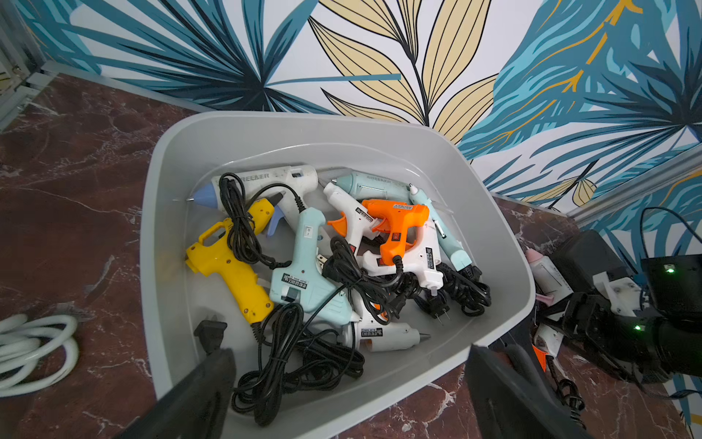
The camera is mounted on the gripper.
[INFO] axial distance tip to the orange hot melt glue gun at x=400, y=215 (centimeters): 24.0
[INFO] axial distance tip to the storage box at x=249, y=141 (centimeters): 27.4
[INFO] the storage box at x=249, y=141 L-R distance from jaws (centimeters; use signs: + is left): +13.4
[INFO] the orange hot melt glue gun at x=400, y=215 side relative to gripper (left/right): right
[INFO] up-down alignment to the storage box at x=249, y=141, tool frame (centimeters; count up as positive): +2.6
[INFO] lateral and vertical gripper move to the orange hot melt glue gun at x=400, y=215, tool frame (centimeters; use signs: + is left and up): (-6.9, -6.1)
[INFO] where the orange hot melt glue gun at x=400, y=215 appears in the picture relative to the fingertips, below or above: above
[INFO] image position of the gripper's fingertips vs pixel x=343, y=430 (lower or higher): higher
